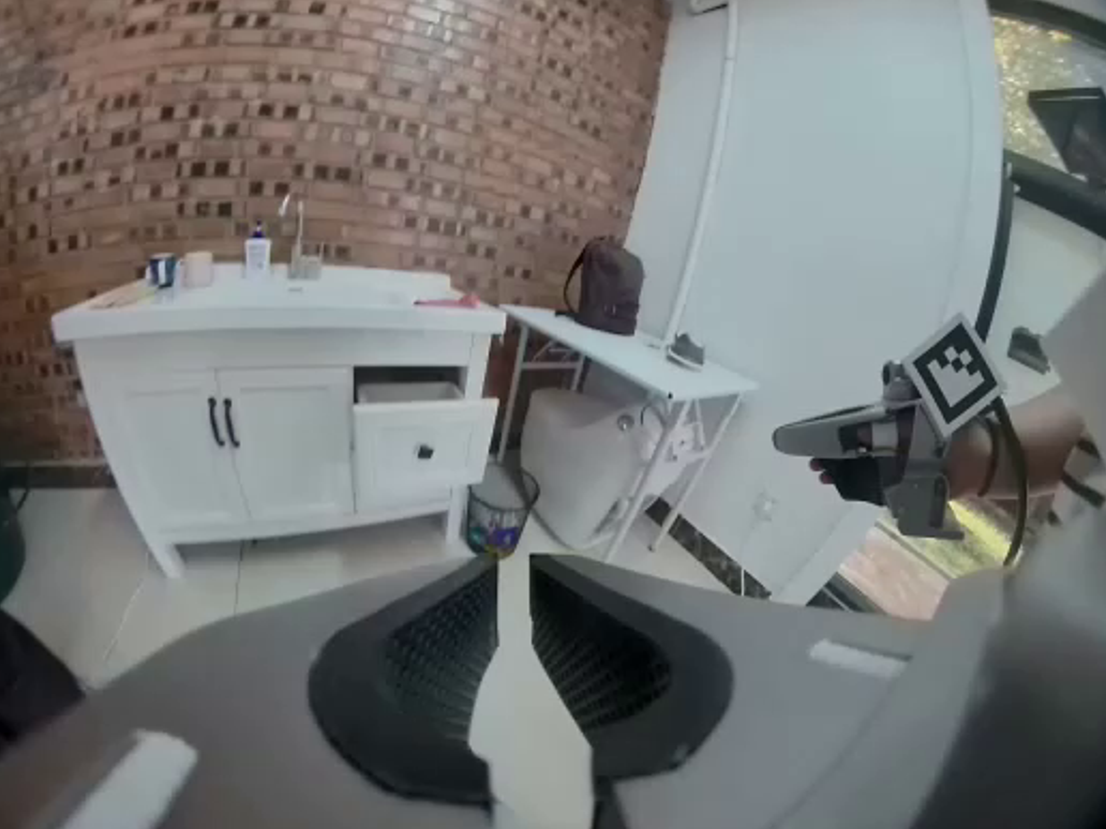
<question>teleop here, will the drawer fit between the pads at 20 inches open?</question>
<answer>yes</answer>
